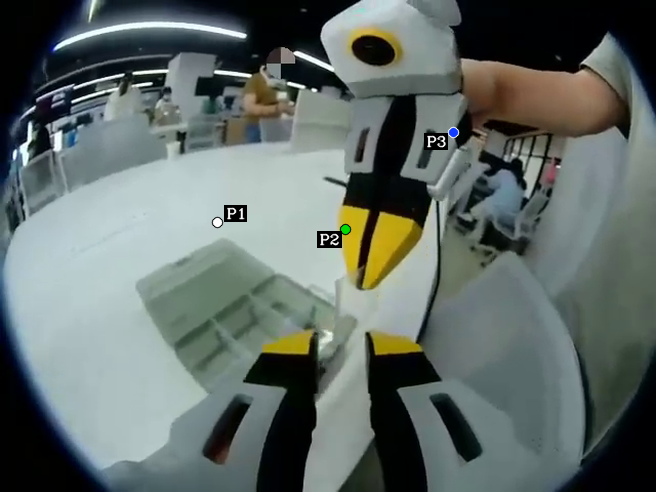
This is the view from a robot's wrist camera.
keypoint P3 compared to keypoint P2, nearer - Keypoint P3.
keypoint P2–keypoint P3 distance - 8.8 cm.
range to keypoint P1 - 40.7 cm.
